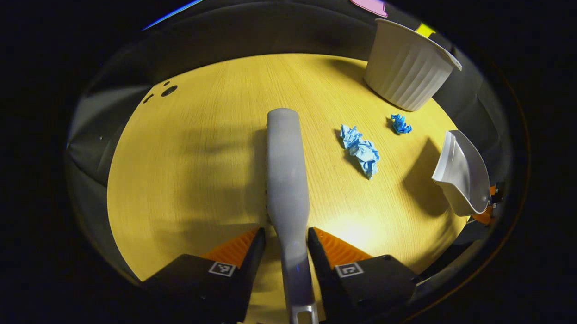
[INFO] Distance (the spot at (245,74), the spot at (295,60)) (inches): 6.1
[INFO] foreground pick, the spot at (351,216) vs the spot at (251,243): spot at (251,243)
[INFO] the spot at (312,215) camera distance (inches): 6.3
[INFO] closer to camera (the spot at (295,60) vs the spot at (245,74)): spot at (245,74)
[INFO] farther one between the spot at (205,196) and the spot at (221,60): spot at (221,60)
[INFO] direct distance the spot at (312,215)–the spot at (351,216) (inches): 2.0
